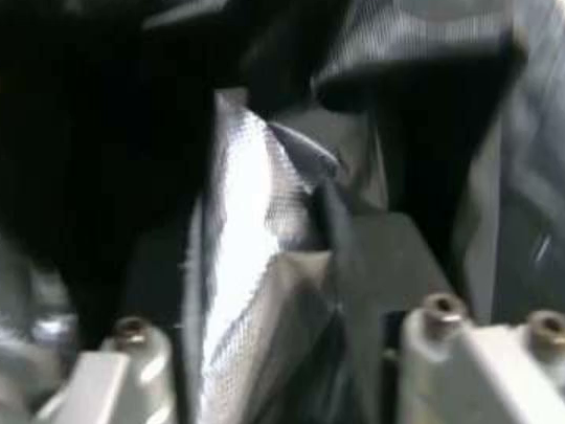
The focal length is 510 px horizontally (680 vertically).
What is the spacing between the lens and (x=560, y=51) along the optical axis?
0.815 ft

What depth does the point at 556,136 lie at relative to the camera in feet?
0.805

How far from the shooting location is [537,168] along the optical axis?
24.6 centimetres

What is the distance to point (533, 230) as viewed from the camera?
0.244m

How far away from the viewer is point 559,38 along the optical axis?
24.9 cm
